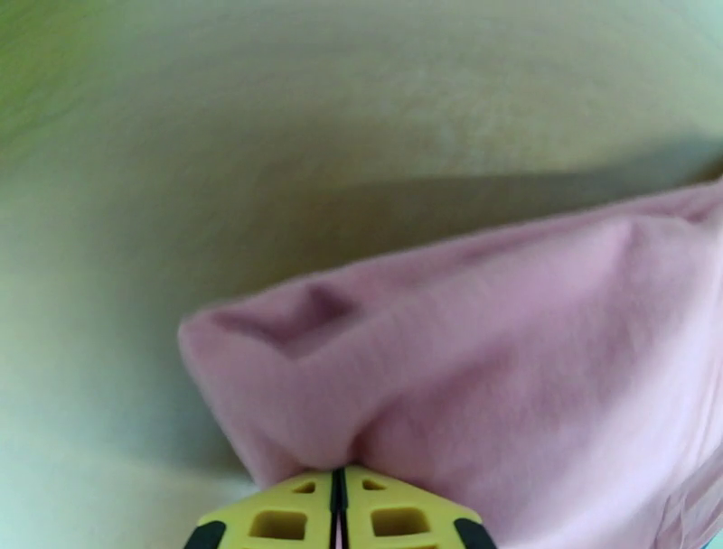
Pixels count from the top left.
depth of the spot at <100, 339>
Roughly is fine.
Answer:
9 centimeters
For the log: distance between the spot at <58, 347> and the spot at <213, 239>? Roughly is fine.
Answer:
6 centimeters
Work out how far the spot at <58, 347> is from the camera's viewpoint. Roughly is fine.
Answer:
9 centimeters
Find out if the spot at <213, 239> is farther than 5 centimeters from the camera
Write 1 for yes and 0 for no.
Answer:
1
